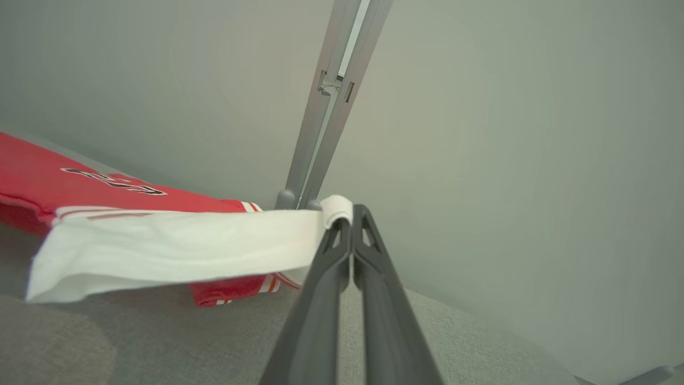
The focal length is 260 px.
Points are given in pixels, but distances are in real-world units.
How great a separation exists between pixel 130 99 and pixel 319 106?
40.5 cm

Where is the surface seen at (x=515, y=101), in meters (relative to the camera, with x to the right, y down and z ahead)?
(0.290, -0.151, 0.435)

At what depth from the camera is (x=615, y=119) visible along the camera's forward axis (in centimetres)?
42.0

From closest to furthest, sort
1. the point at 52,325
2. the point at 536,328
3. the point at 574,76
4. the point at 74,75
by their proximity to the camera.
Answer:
the point at 52,325
the point at 574,76
the point at 74,75
the point at 536,328

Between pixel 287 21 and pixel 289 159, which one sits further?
pixel 289 159

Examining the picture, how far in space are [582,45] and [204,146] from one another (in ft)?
2.30

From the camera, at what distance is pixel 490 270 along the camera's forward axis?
24.23 inches

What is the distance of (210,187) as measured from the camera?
0.62 m

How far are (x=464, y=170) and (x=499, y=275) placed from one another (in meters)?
0.30

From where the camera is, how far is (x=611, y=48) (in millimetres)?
376

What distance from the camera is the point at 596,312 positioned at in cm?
61.5

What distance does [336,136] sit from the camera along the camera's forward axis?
0.52 metres

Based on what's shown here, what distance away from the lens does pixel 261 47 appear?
0.46 metres

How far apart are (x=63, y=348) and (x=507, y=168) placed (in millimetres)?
612

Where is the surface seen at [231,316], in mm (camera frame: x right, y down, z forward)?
(-94, 106, 222)

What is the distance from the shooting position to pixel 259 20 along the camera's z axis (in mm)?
434

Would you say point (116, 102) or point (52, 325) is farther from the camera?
point (116, 102)
